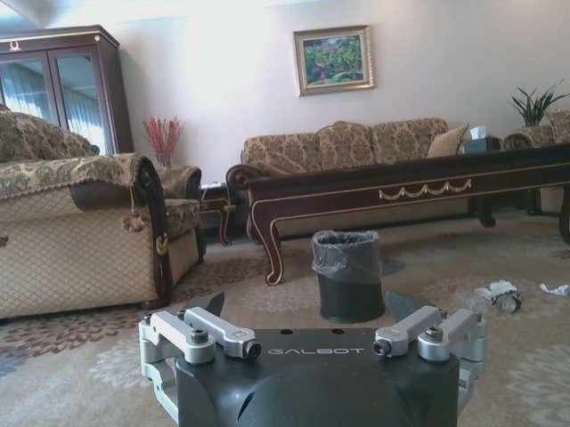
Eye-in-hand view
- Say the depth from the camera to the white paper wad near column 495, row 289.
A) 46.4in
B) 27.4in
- A
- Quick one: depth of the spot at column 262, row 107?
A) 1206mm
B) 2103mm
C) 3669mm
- C
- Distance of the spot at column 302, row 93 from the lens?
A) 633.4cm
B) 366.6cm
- B
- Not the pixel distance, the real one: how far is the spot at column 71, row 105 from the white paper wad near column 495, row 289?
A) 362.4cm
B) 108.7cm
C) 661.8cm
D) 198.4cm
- A
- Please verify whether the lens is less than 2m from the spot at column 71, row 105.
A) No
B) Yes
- A
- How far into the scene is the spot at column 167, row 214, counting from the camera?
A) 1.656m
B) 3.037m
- A
